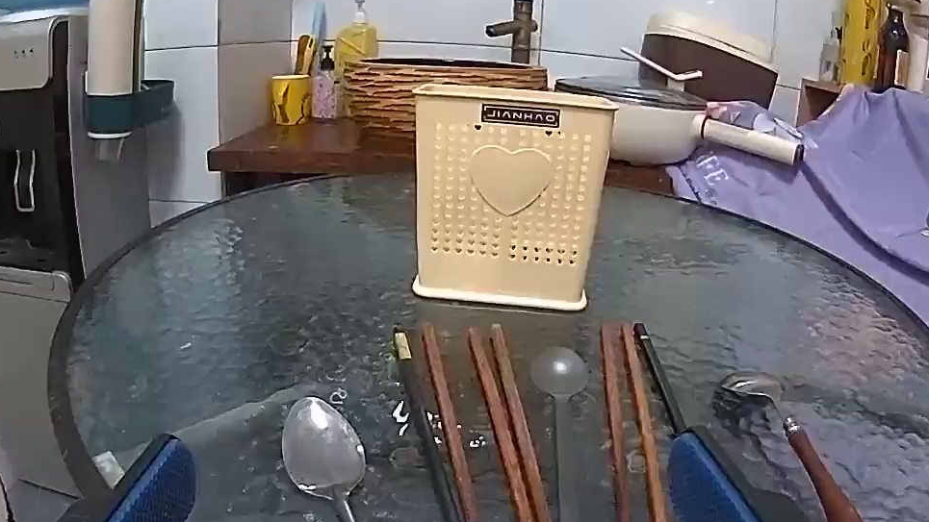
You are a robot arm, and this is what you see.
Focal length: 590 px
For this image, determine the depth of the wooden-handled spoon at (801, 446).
10.2 inches

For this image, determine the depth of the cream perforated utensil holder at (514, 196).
16.3 inches

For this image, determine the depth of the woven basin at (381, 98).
38.5 inches

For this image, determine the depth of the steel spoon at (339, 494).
9.7 inches

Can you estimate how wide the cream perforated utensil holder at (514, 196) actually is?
5.1 inches

